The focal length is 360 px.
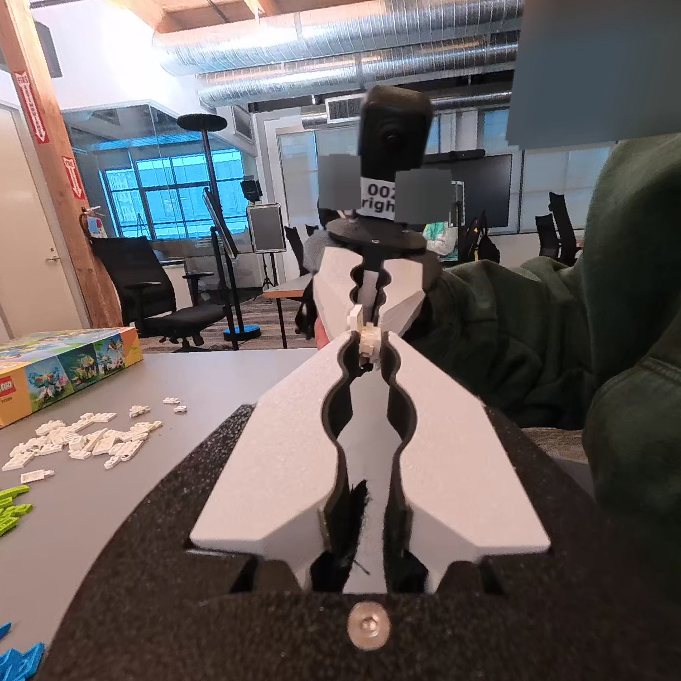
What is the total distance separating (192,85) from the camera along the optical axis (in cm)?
504.0

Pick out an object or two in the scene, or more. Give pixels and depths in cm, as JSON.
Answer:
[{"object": "wooden post", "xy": [39, 135], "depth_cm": 312.0}, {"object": "flat grey table", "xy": [222, 375], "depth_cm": 56.2}, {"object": "opened set box", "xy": [39, 375], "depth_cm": 49.9}]

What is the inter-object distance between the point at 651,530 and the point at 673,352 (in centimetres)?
10.7

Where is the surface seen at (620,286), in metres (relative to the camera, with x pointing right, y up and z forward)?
(0.187, 0.034, 0.233)

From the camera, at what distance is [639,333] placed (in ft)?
0.769

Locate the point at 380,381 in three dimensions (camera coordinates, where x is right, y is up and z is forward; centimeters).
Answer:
(5.7, -6.0, 48.0)

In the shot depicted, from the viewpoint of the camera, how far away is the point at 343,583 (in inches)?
7.48

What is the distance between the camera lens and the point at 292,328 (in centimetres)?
397.6

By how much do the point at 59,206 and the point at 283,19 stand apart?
2.887m

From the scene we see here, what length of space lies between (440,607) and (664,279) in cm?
26.6

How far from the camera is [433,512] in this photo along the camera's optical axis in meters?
0.065

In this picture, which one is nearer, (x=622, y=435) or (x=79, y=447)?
(x=622, y=435)

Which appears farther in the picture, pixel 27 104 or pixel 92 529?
pixel 27 104

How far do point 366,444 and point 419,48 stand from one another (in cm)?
547.6

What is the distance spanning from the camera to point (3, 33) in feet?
9.741

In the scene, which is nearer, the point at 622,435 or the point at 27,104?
the point at 622,435

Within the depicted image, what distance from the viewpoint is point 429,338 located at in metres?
0.319

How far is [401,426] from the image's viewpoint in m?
0.102
